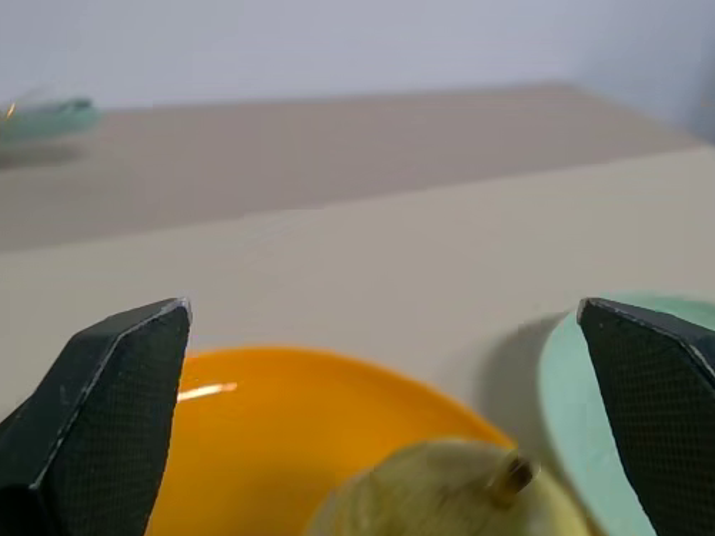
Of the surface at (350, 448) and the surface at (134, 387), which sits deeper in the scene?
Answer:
The surface at (350, 448)
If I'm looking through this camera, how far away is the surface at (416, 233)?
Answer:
Approx. 0.356m
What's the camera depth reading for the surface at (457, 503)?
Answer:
Approx. 0.102m
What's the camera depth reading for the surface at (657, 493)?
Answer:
Approx. 0.081m
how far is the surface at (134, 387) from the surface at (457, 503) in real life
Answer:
Approx. 0.061m
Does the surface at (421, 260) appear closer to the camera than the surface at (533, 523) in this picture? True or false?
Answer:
False
